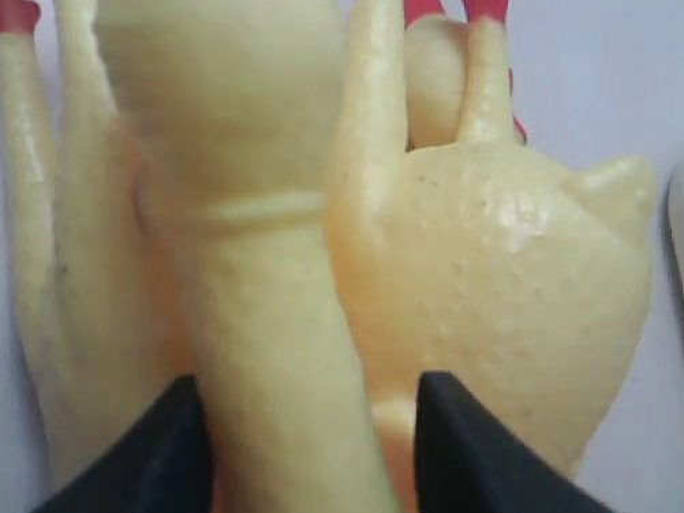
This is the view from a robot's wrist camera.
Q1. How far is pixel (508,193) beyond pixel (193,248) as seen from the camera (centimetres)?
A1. 5.4 cm

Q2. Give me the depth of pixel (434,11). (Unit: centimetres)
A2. 24.4 cm

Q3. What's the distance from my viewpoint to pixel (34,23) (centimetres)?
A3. 19.3 cm

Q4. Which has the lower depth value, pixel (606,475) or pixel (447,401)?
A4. pixel (447,401)

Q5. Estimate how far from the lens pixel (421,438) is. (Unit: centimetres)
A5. 11.2 cm

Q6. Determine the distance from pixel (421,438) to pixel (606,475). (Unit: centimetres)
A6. 18.2 cm

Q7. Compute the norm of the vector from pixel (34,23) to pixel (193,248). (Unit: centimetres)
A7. 14.2 cm

